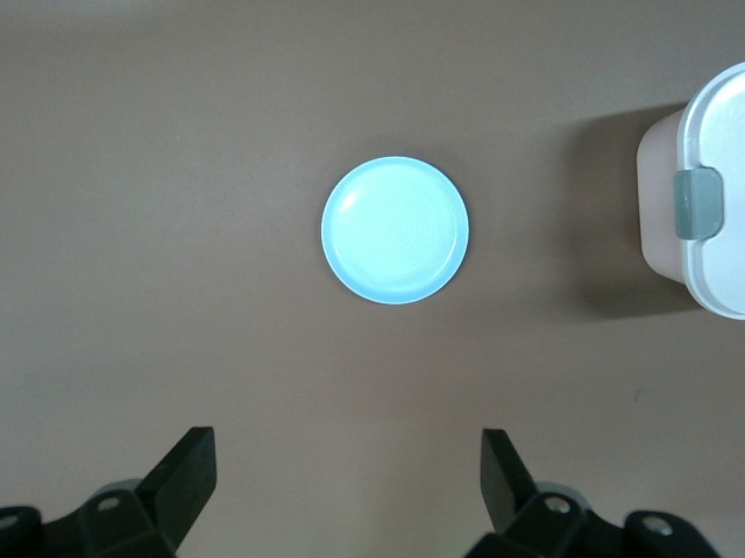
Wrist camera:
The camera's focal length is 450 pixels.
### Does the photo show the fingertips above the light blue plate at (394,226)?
No.

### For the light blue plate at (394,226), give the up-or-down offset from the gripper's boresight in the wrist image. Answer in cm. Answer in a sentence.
Relative to where the jaws point in the wrist view, the light blue plate is 10.0 cm up.

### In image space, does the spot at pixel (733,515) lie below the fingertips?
Yes.

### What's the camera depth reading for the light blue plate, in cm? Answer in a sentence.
The light blue plate appears at a camera distance of 58.0 cm.

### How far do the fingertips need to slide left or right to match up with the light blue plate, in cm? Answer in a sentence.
The left-right offset of the light blue plate with respect to the end effector is 3.2 cm to the right.

